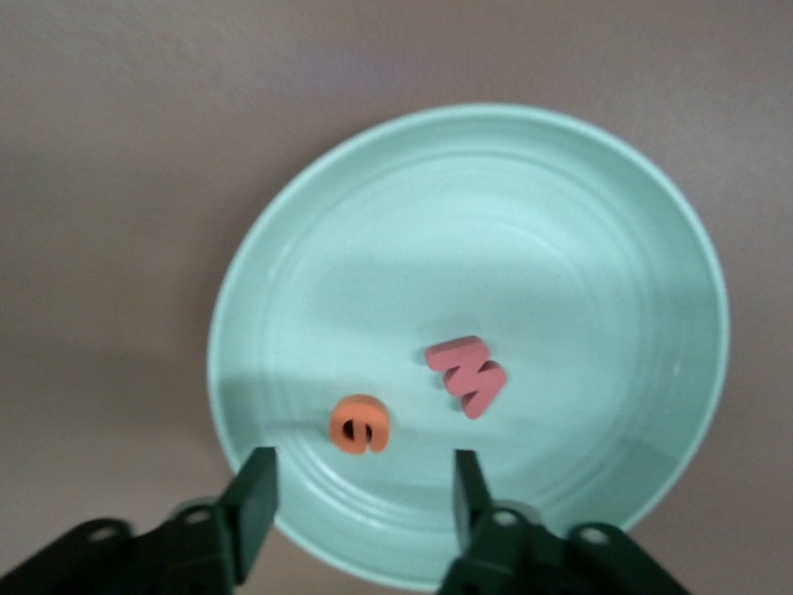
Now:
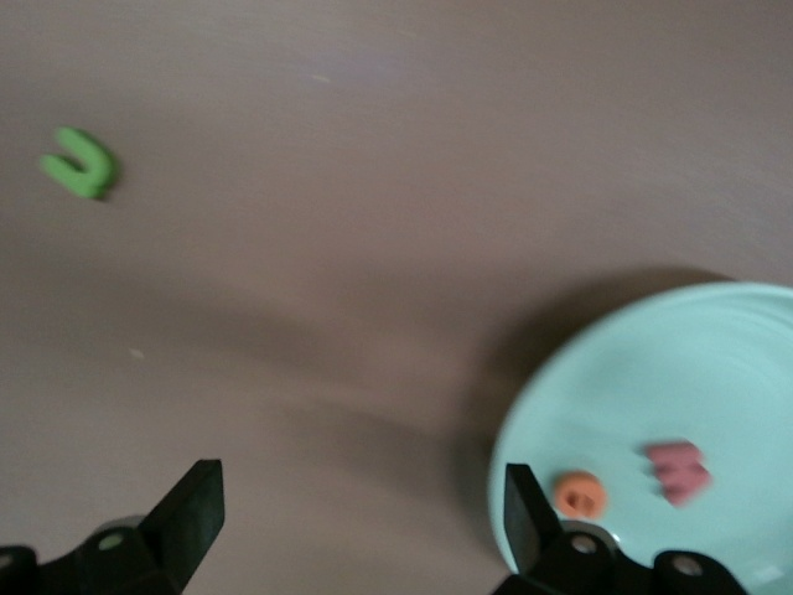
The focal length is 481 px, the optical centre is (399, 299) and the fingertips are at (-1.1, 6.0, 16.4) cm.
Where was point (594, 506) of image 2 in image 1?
[377, 433]
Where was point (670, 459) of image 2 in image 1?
[457, 361]
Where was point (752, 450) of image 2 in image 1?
[549, 333]
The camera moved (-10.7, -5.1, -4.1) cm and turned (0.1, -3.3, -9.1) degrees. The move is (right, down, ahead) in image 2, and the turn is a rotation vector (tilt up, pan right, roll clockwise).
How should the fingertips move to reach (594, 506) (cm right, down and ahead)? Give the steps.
Match in image 1: (377, 433)
Lens distortion: small
Without the rotation = (377, 433) rotated by (-0.1, 3.3, 9.1) degrees = (384, 431)
Shift in x = 384 - 594 = -210 px
Pixels from centre = 384 - 399 = -15 px
Depth = (focal length × move right - pixels from centre × move ahead) / shift = (481 × (-10.7) - (-15) × (-4.1)) / (-210) = (-5146.7 - 61.5) / (-210) = -5208.2 / (-210) = 24.8 cm
Right of the camera = (x - centre x) × depth / focal length = (594 - 399) × 24.8 / 481 = 10.1 cm
Down from the camera = (y - centre y) × depth / focal length = (506 - 299) × 24.8 / 481 = 10.7 cm
From the fingertips = (right, down, depth) - fingertips = (10.1, 10.7, 24.8) - (-1.1, 6.0, 16.4) = (11.2, 4.7, 8.4) cm
Between the fingers? no
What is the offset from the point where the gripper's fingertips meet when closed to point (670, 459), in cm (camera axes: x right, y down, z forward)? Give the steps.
Match in image 1: (457, 361)
Lens distortion: small
Without the rotation = (457, 361) rotated by (-0.1, 3.3, 9.1) degrees = (474, 373)
Shift in x = 474 - 670 = -196 px
Pixels from centre = 474 - 399 = 75 px
Depth = (focal length × move right - pixels from centre × move ahead) / shift = (481 × (-10.7) - 75 × (-4.1)) / (-196) = (-5146.7 - (-307.5)) / (-196) = -4839.2 / (-196) = 24.7 cm
Right of the camera ≈ 14.1 cm
Down from the camera ≈ 8.3 cm
From the fingertips = (right, down, depth) - fingertips = (14.1, 8.3, 24.7) - (-1.1, 6.0, 16.4) = (15.2, 2.3, 8.3) cm
Between the fingers? no
